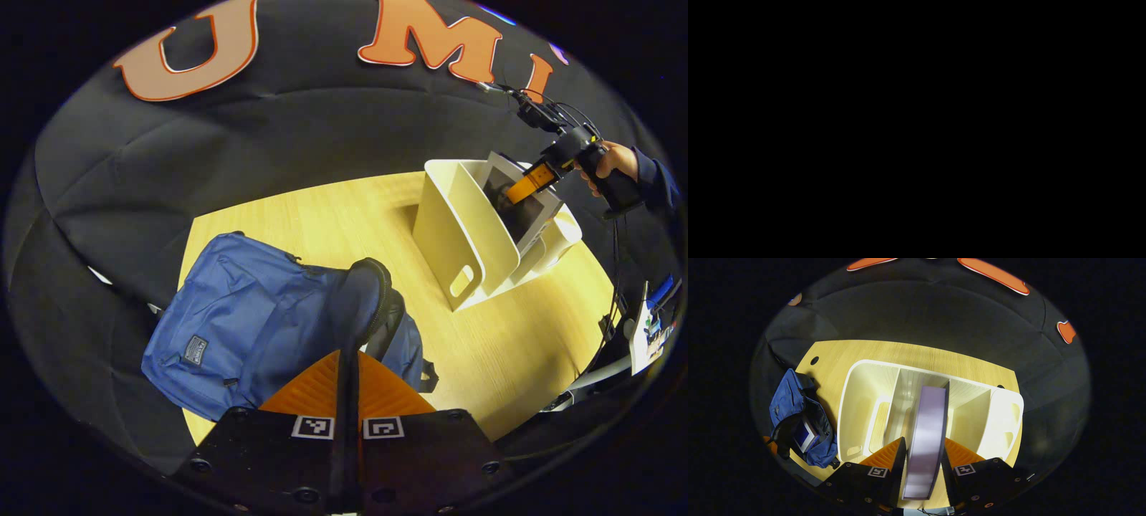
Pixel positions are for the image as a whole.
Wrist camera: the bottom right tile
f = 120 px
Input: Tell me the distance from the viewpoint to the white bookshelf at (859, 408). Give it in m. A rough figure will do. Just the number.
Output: 0.24
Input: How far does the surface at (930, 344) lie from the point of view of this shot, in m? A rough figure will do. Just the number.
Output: 0.39
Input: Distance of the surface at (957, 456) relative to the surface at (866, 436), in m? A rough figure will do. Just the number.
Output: 0.28
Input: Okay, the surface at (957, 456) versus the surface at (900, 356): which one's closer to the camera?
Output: surface at (957, 456)
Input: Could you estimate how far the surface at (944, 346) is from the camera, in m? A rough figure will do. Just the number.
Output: 0.39
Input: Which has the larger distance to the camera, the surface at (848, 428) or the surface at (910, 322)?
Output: surface at (910, 322)
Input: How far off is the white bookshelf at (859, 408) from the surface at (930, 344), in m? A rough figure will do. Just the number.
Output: 0.34
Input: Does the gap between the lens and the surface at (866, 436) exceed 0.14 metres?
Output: Yes
